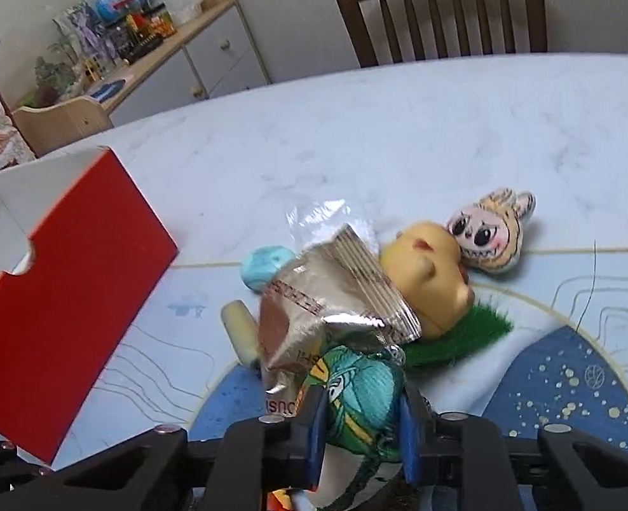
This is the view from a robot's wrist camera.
1. Work out which of the wooden chair near 443,6 and the bunny-face plush near 489,235 is closer to the camera.
The bunny-face plush.
2. What distance separates pixel 352,373 from the camera? Roughly is fine.
Looks like 137 mm.
3. Say which is more distant from the camera: the yellow toy near 423,272 or the open red box near 47,328.
The open red box is more distant.
4. How much distance lies between pixel 352,373 and the yellow toy near 423,272, point to point? Roughly is fine.
Best guess: 95 mm.
5. What's the 3D distance the wooden chair near 443,6 to the bunny-face plush near 489,235? Roughly is fine.
Roughly 896 mm in a straight line.
